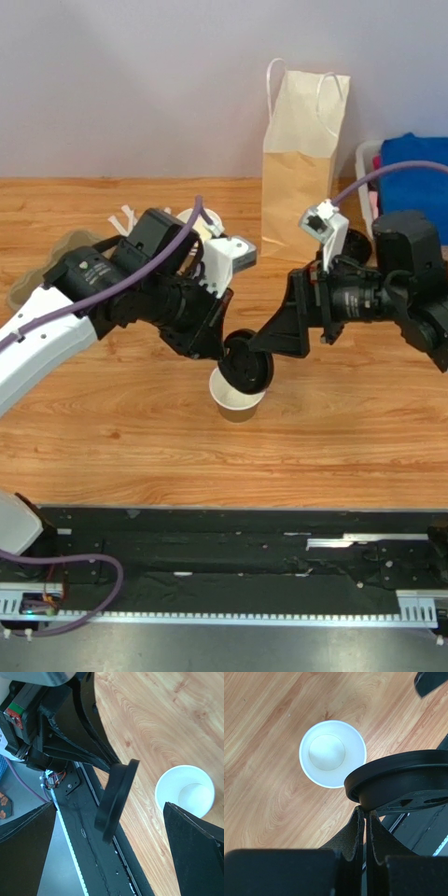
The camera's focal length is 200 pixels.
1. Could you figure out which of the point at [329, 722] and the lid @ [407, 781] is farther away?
Between the lid @ [407, 781] and the point at [329, 722], the one that lies farther from the camera is the point at [329, 722].
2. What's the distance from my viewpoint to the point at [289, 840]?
The image puts the point at [289, 840] at a depth of 14.9 in.
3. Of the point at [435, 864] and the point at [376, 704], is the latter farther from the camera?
Yes
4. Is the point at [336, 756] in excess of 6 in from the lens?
Yes
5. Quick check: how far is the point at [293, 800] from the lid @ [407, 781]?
distance from the point at [293, 800] to the lid @ [407, 781] is roughly 11.1 in
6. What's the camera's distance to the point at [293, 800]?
The point at [293, 800] is at a depth of 14.4 in.
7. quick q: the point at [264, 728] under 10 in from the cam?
No
